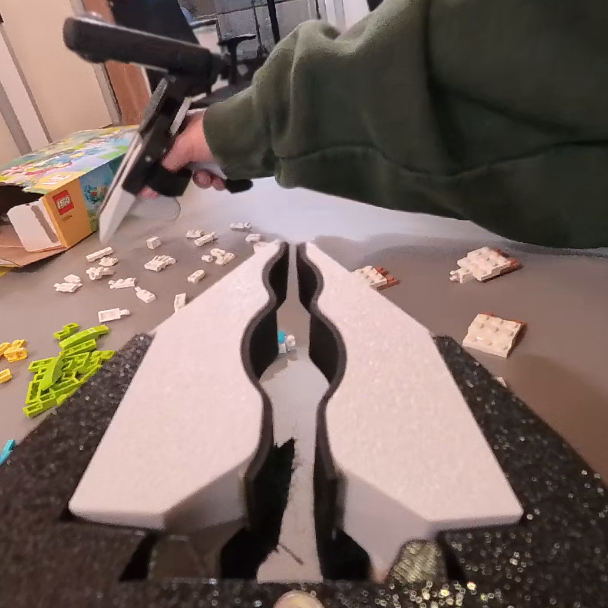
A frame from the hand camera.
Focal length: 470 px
Prompt: Could you estimate how far point (577, 126) is from the camera?
Response: 26.9 centimetres.

Prompt: How far is it from point (218, 181) over to point (12, 165)?
Response: 30.5 centimetres.

Prompt: How far is point (306, 498) away from point (18, 525)?
Response: 16.0 centimetres.

